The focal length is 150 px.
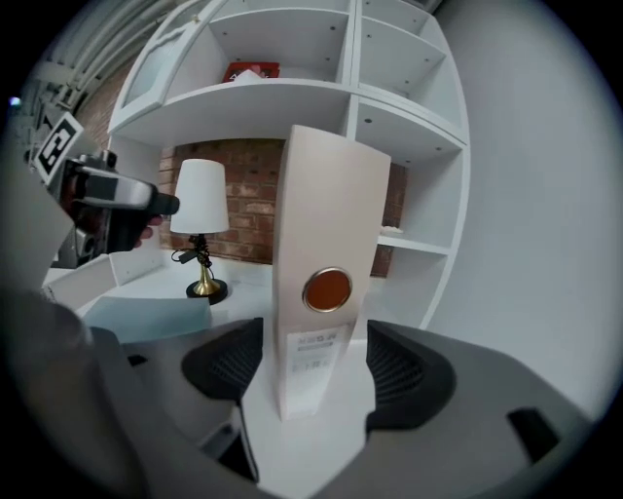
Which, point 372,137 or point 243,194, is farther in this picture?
point 243,194

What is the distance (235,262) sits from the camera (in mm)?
490

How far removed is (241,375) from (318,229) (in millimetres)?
88

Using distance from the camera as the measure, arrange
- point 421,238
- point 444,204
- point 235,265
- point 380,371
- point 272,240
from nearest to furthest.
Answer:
point 380,371 → point 444,204 → point 421,238 → point 235,265 → point 272,240

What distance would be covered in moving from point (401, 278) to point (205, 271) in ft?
1.98

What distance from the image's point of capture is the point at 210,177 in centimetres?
28.2

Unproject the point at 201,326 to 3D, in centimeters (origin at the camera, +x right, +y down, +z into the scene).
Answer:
(-23.6, 16.4, 24.1)

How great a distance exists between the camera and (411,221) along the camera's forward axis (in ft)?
1.33

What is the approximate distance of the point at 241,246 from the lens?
1.819ft

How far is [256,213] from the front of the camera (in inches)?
20.63

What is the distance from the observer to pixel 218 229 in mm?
320

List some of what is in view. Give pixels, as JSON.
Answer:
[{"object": "orange disc", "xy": [326, 289]}]

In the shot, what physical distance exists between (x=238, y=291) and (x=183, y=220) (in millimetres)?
280

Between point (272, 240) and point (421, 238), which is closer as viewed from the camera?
point (421, 238)

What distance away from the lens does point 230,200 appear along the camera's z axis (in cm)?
50.6

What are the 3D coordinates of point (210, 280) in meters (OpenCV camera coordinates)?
(-0.316, 0.096, 0.390)

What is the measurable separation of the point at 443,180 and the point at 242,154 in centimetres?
64.2

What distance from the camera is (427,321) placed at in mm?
303
